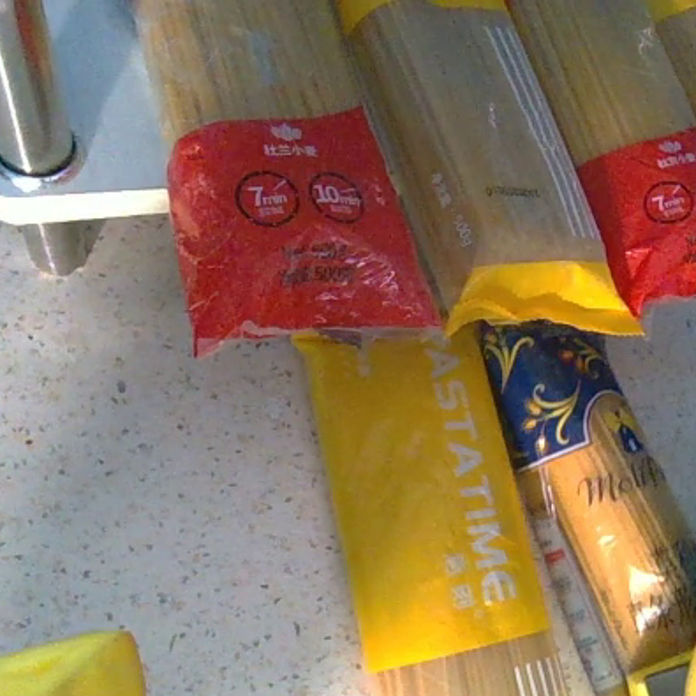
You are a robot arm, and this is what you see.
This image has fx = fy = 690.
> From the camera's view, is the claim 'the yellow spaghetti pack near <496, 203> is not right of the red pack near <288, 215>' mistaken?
yes
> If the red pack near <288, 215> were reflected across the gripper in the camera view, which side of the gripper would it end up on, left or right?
right
